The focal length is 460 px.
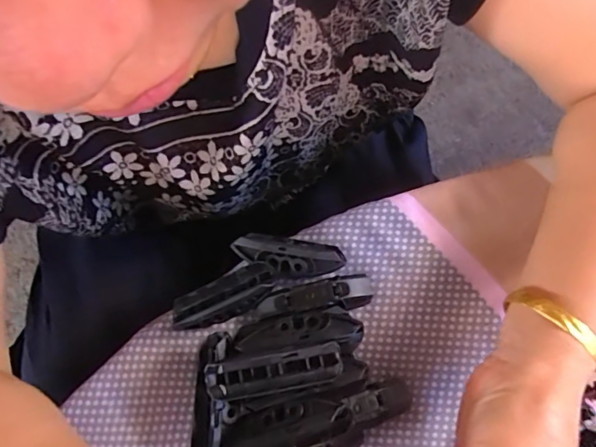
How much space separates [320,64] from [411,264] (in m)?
0.140

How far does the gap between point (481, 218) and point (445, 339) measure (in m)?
0.082

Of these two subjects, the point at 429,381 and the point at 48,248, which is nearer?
the point at 429,381

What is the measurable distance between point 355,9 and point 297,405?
0.224 metres

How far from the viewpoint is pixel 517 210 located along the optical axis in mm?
298

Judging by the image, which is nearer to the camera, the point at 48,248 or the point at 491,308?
the point at 491,308

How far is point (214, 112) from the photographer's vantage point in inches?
11.98

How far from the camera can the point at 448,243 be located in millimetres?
298

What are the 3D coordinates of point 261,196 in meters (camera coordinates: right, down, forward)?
(-0.032, -0.024, 0.417)

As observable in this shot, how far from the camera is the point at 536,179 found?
0.301 meters

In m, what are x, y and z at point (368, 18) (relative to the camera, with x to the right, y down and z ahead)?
(0.042, -0.121, 0.272)

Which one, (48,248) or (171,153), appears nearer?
(171,153)

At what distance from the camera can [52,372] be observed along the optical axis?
373 mm

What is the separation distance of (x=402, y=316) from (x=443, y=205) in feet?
0.259

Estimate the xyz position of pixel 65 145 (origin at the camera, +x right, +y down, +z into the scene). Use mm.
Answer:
(-141, -47, 291)

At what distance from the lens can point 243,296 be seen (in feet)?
0.927

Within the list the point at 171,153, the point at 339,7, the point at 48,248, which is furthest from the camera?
the point at 48,248

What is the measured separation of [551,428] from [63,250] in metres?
0.405

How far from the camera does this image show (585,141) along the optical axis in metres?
0.264

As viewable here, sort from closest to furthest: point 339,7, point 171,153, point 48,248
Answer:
point 339,7, point 171,153, point 48,248

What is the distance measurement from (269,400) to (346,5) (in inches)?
8.82

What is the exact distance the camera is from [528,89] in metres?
1.068

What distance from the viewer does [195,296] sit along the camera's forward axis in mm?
302
